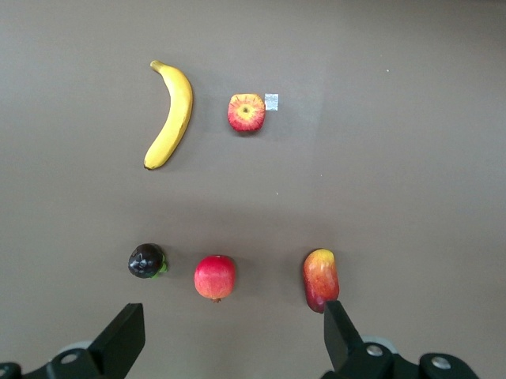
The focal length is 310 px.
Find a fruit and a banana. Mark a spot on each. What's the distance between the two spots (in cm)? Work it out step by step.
Fruit: at (319, 270), depth ≈ 55.5 cm
Banana: at (162, 148), depth ≈ 54.0 cm
Gap in the image plane ≈ 35.5 cm
Depth gap = 55.5 - 54.0 = 1.5 cm
Straight-line distance = √(gap in the image plane² + depth gap²) = √(35.5² + 1.5²) = 35.5 cm
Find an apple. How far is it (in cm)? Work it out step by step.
Location: (247, 106)
Edges: (228, 112), (265, 112)
Span in pixels = 265 - 228 = 37 px
True span ≈ 6.1 cm
Depth = focal length × true span / span in pixels = 310 × 6.1 / 37 = 51.1 cm
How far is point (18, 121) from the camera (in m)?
0.56
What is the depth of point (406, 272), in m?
0.60
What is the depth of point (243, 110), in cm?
49.9
